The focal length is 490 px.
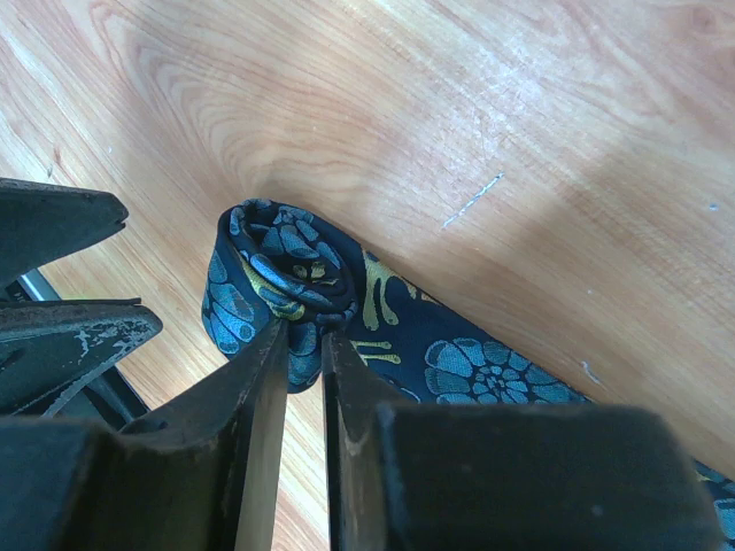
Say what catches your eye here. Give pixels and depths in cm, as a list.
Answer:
- small coil [284,270]: 14.4 cm

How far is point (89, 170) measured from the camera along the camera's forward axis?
0.733 feet

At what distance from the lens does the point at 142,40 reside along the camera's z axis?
179 millimetres

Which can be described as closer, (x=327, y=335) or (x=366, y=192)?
(x=327, y=335)

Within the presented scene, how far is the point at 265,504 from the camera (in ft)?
0.328

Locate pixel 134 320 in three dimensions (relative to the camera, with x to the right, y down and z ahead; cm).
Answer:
(-6.5, 1.3, 13.2)

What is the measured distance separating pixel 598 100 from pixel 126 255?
0.679ft

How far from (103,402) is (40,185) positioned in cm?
18.0

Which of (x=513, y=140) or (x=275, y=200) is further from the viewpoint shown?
(x=275, y=200)

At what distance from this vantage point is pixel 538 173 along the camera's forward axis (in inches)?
5.01

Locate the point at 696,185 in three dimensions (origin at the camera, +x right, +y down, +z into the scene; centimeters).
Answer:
(7.1, -2.0, 11.3)

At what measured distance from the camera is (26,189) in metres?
0.143

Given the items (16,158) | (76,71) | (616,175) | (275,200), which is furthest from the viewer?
(16,158)

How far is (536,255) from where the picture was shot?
134 mm

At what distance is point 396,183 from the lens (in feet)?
0.483

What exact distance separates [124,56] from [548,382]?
193 mm

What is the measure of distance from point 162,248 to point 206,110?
0.070 metres

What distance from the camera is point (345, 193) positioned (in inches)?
6.19
